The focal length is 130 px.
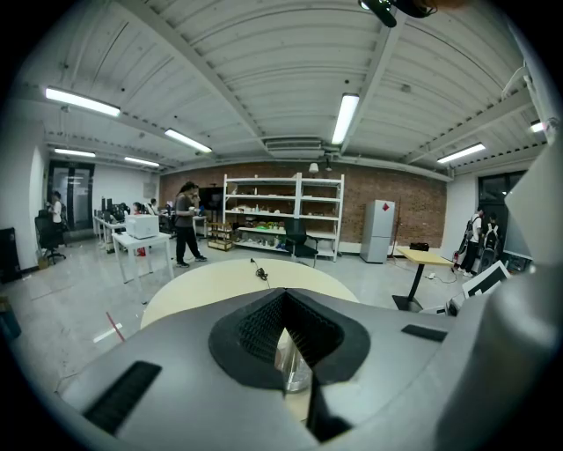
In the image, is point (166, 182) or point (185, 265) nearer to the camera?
point (185, 265)

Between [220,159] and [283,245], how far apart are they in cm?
333.0

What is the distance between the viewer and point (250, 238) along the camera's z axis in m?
3.57

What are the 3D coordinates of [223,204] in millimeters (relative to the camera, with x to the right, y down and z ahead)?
(-1716, -555, 3602)

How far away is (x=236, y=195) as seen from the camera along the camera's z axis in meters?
3.24

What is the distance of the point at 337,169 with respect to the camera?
3247mm

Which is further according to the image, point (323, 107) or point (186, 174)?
point (186, 174)

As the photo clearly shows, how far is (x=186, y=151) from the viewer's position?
126.87 inches

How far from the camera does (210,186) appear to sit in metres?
4.00

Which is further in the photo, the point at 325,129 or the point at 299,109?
the point at 325,129

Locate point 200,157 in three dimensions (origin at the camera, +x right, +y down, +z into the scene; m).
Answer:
(-2.760, -2.234, 3.746)

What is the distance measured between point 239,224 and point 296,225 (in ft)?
5.69

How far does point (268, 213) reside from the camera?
313.7 centimetres

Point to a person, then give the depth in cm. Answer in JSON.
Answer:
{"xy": [186, 224], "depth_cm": 196.7}

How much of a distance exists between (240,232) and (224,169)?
2117mm

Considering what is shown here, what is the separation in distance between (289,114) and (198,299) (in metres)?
2.74

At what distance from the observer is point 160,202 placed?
4.64 metres

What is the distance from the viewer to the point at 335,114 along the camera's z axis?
1794mm
